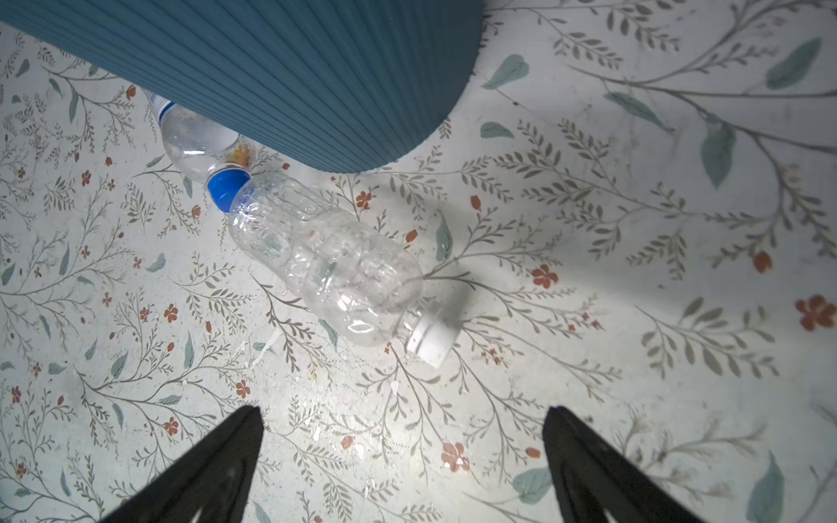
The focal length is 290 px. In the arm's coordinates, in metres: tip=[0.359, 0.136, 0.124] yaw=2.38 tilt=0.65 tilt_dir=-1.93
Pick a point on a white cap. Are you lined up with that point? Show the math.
White cap: pixel (434, 338)
Going straight down, the gripper lands at: (437, 368)
Offset right in the picture ≈ 0.000 m
Offset up in the picture ≈ 0.015 m
Picture right, in the arm's axes = (cos(yaw), sin(yaw)) = (cos(2.38), sin(2.38)) = (-0.724, 0.690)
Picture up, in the arm's axes = (-sin(yaw), cos(yaw)) = (-0.690, -0.724)
Move = offset right × picture right + offset up × picture up = 0.000 × (-0.724, 0.690) + 0.015 × (-0.690, -0.724) = (-0.010, -0.011) m
Goal = tip + move = (0.359, 0.136) + (-0.010, -0.011) = (0.349, 0.125) m
Distance to move = √((-0.010)² + (-0.011)²) = 0.015 m
Lined up (within 0.02 m)? 0.015 < 0.02, so yes
